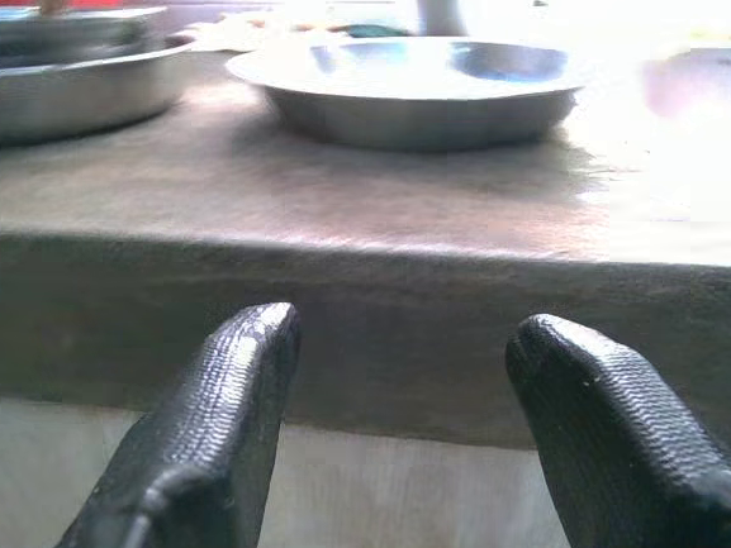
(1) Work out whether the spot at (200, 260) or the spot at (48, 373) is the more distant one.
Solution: The spot at (48, 373) is the farther one.
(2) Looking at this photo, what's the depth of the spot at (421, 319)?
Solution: Close to 6.0 inches.
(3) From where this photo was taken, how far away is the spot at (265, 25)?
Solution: I'd estimate 24.1 inches.
